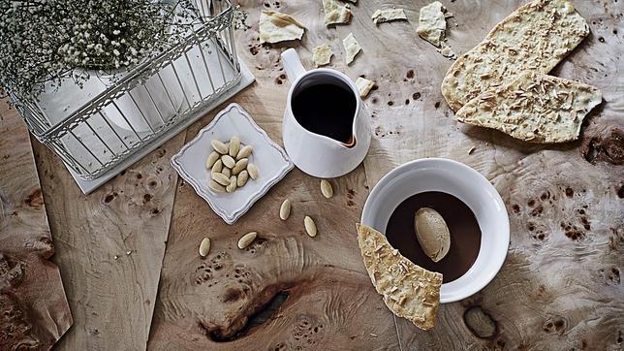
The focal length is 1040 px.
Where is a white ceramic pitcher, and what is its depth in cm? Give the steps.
Location: (319, 144)
Opposite edges: (293, 48), (339, 175)
Size in pixels = sqrt((339 - 293)^2 + (175 - 48)^2) = 135 px
Real size ≈ 13.0 cm
Distance from the camera = focal length * real size / size in pixels = 1040 * 13.0 / 135 = 100.1 cm
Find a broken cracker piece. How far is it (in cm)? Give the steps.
Location: (533, 108)
Opposite edges: (457, 111), (601, 100)
Size in pixels = sqrt((601 - 457)^2 + (111 - 100)^2) = 144 px
Real size ≈ 14.7 cm
Distance from the camera = focal length * real size / size in pixels = 1040 * 14.7 / 144 = 106.2 cm
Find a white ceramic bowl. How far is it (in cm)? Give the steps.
Location: (458, 189)
Opposite edges: (392, 170), (503, 261)
Size in pixels = sqrt((503 - 392)^2 + (261 - 170)^2) = 144 px
Real size ≈ 14.0 cm
Distance from the camera = focal length * real size / size in pixels = 1040 * 14.0 / 144 = 101.1 cm
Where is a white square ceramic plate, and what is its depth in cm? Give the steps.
Location: (260, 157)
Opposite edges: (175, 170), (286, 154)
Size in pixels = sqrt((286 - 175)^2 + (170 - 154)^2) = 112 px
Real size ≈ 11.4 cm
Distance from the camera = focal length * real size / size in pixels = 1040 * 11.4 / 112 = 105.9 cm
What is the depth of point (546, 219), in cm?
105.5
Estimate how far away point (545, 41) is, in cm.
108.0
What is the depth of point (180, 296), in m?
1.048
